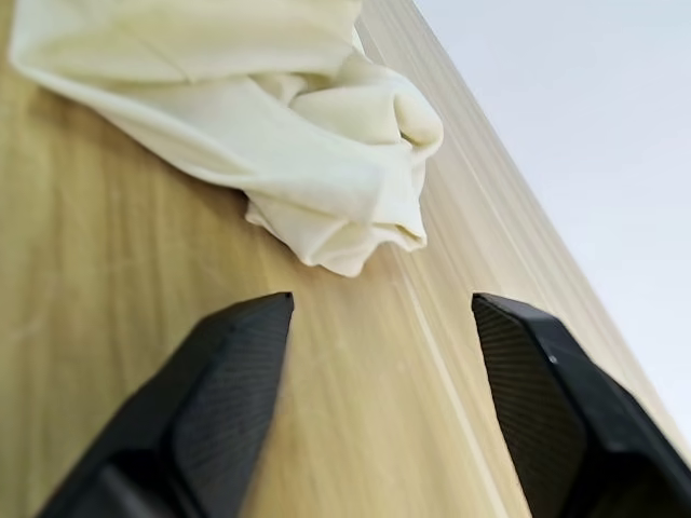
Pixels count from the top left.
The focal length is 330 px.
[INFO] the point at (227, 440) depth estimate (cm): 6
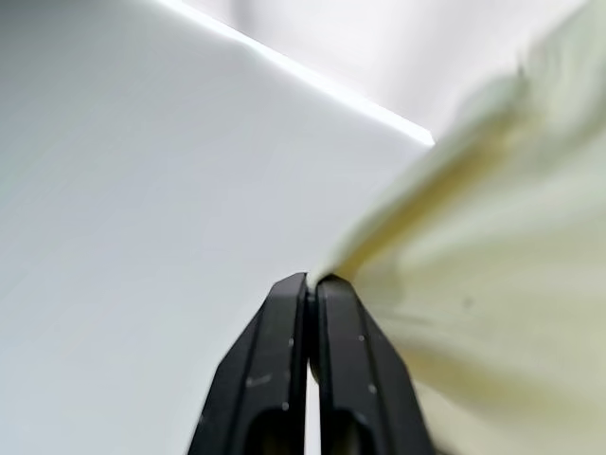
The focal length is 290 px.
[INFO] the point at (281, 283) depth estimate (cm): 9
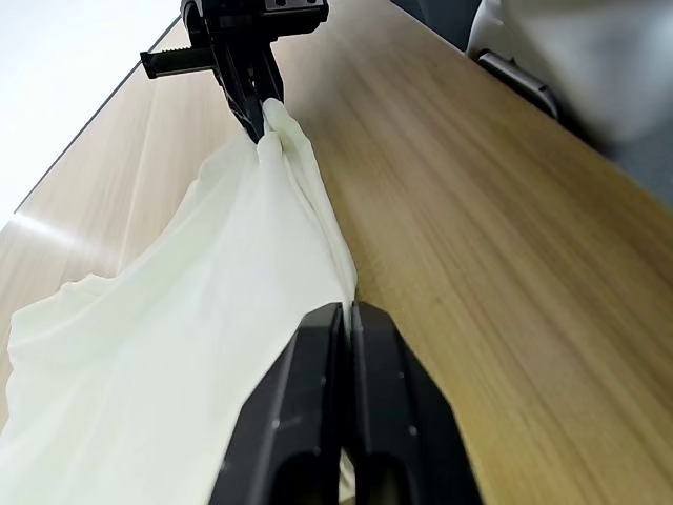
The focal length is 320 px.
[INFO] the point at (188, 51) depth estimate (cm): 21
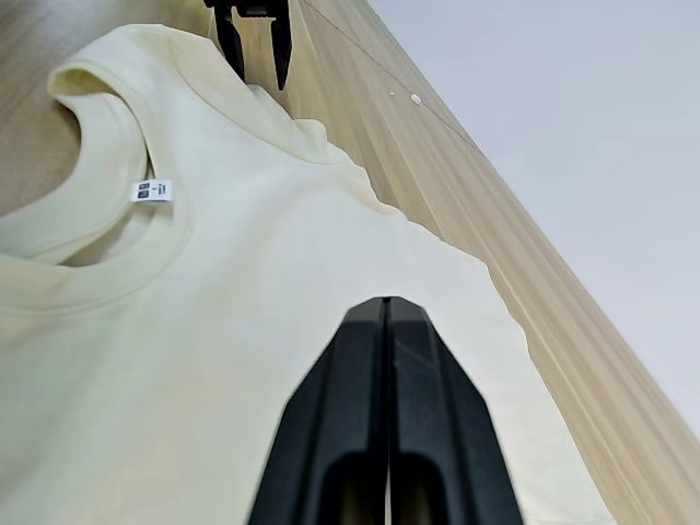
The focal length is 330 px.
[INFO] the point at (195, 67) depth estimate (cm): 26
